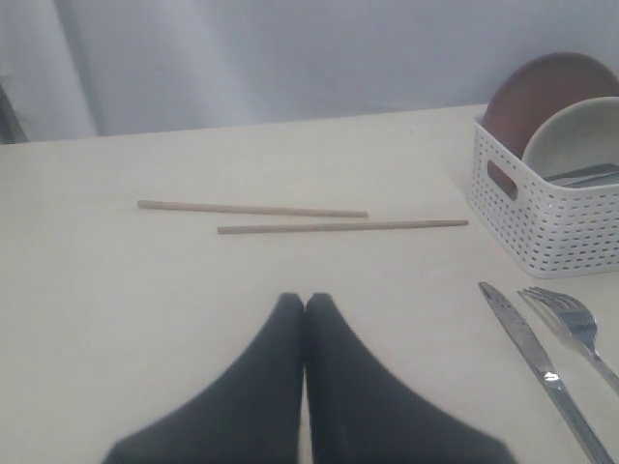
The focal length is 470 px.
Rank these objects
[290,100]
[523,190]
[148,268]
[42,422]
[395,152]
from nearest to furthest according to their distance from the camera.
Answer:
[42,422] → [523,190] → [148,268] → [395,152] → [290,100]

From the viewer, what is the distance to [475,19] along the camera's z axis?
65.0 cm

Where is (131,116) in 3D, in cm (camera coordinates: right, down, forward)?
(-26.1, -13.9, 70.8)

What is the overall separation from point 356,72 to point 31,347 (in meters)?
0.52

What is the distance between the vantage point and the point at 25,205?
0.53 m

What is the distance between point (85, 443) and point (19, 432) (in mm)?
46

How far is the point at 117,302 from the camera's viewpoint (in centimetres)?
39.3

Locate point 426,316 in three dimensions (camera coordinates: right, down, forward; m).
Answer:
(0.090, 0.080, 0.362)

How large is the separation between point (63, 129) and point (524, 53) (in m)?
0.67

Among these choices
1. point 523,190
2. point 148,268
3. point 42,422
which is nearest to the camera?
point 42,422

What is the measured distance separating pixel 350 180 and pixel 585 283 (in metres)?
0.25

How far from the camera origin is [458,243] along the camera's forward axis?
17.05 inches

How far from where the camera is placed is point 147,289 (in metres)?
0.40

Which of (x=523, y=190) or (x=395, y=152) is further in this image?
(x=395, y=152)

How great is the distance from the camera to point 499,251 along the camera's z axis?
0.42 meters

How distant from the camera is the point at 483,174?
17.39 inches

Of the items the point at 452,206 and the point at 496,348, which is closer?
the point at 496,348

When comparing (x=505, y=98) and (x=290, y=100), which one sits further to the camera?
(x=290, y=100)

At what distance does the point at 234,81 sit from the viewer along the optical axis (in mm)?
687

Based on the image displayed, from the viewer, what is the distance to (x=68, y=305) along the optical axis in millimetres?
392

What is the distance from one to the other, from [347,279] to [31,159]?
0.46 m

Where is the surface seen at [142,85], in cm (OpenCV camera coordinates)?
(-23.5, -17.8, 68.2)

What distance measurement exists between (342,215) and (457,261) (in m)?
0.12
